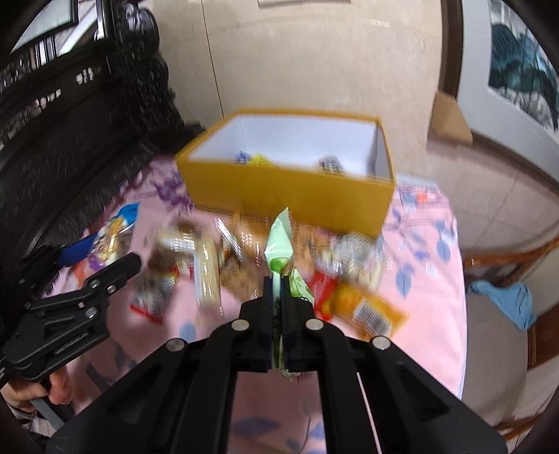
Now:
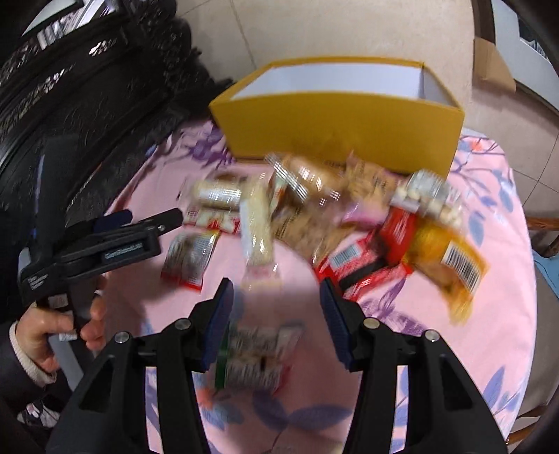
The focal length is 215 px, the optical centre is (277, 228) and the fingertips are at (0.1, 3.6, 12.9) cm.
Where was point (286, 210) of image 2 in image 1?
[232, 262]
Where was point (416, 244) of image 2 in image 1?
[335, 298]
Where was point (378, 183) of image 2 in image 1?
[308, 246]
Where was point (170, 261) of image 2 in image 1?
[138, 296]
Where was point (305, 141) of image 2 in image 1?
[253, 202]
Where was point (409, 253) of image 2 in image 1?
[330, 303]
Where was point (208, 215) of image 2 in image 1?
[169, 259]
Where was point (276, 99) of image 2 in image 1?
[227, 167]
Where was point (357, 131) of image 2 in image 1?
[298, 197]
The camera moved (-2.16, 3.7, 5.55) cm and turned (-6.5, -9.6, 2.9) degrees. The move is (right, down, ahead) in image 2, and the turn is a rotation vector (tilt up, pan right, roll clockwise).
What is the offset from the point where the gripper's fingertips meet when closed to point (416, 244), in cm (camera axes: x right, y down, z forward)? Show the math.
Match in image 1: (335, 298)
Lens distortion: too large to triangulate
Depth: about 16.2 cm
Right of the camera: about 12.4 cm
Down from the camera: about 1.4 cm
From the fingertips = (right, down, depth) - fingertips = (12.4, 1.4, 16.2) - (0.1, 3.6, 12.9) = (12.3, -2.2, 3.3) cm
Between the fingers? no
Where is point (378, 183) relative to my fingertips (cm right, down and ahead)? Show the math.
Match in image 1: (308, 246)
Lens distortion: too large to triangulate
Depth: about 20.5 cm
Right of the camera: about 10.7 cm
Down from the camera: about -4.8 cm
From the fingertips = (right, down, depth) - fingertips = (10.7, -4.8, 20.5) - (0.1, 3.6, 12.9) = (10.6, -8.4, 7.6) cm
Between the fingers? no
